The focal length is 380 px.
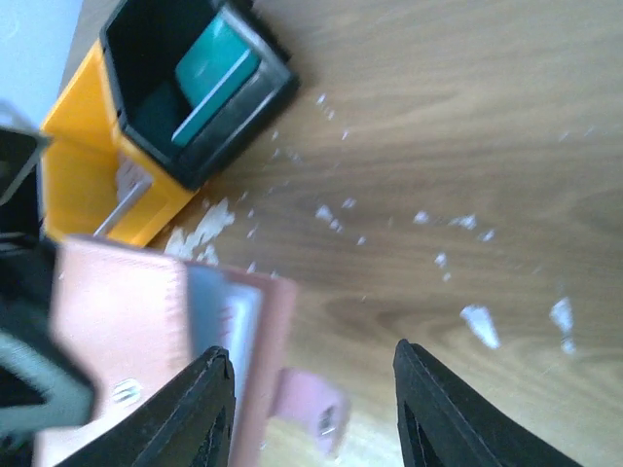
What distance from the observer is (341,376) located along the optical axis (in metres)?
0.221

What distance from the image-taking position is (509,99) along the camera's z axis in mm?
196

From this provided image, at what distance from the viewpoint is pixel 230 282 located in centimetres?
14.1

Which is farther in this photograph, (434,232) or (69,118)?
(69,118)

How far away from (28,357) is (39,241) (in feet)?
0.299

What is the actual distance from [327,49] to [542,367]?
9.61 inches

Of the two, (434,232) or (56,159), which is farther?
(56,159)

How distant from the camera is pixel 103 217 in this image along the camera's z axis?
36.5cm

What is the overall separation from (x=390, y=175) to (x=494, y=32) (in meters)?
0.096

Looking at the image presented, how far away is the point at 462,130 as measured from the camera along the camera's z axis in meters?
0.208

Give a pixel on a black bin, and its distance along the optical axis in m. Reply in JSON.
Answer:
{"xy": [248, 105], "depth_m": 0.263}

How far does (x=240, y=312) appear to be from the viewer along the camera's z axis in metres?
0.141

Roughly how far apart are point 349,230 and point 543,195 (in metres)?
0.105

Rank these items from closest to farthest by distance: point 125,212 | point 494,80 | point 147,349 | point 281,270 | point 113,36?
point 147,349, point 494,80, point 281,270, point 125,212, point 113,36

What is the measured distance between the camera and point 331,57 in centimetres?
27.6

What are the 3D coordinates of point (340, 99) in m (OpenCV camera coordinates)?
(0.019, -0.094, 0.263)

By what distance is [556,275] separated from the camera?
169mm

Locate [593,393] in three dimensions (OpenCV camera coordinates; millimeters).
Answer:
(114, 65, 153)
